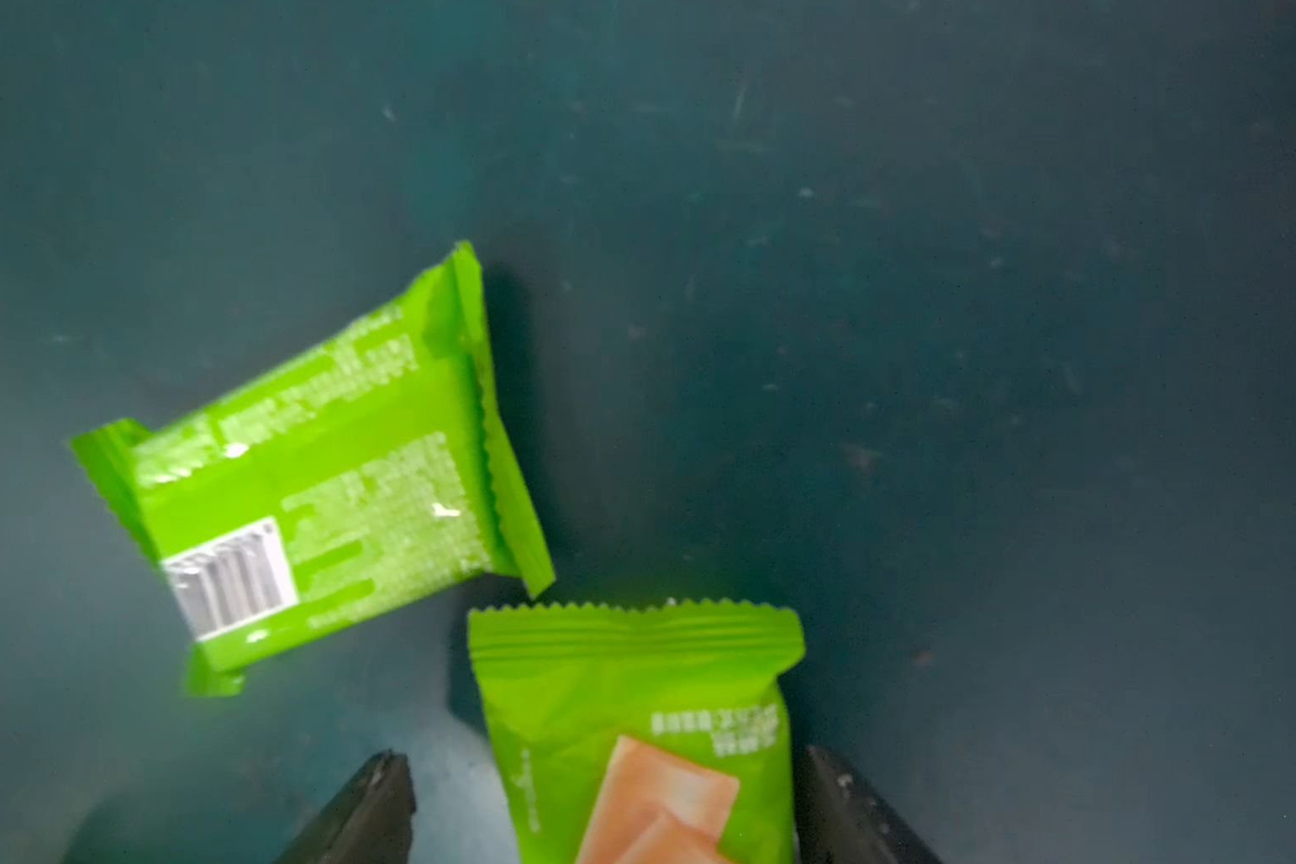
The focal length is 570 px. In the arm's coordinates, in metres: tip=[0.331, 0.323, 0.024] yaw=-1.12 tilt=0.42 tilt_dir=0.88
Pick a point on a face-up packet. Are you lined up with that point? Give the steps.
Face-up packet: pixel (640, 808)
Spot straight below the gripper: (591, 792)
Error right in the image: about 0.010 m
Error up in the image: about 0.006 m (measured in the arm's xy plane; from this camera angle, the point appears below the landing spot)
Image right, in the arm's axes = (cos(yaw), sin(yaw)) = (cos(-1.12), sin(-1.12)) = (0.436, -0.900)
Image up, in the arm's axes = (-sin(yaw), cos(yaw)) = (0.900, 0.436)
Move = error right * image right + error up * image up = 0.010 * (0.436, -0.900) + 0.006 * (0.900, 0.436) = (0.010, -0.006) m
New position = tip + move = (0.331, 0.323) + (0.010, -0.006) = (0.341, 0.317) m
Length of the move = sqrt(0.010^2 + (-0.006)^2) = 0.012 m
Lined up (within 0.02 m)? 0.012 < 0.02, so yes
